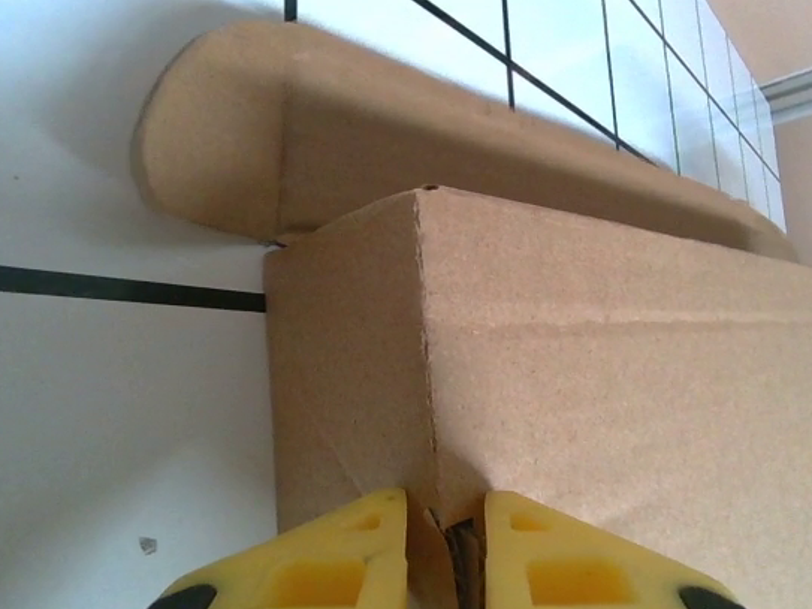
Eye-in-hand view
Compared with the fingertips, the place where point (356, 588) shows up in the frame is lower.
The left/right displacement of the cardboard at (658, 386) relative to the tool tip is 5 cm right.
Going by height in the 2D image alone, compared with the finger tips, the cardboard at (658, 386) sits higher.
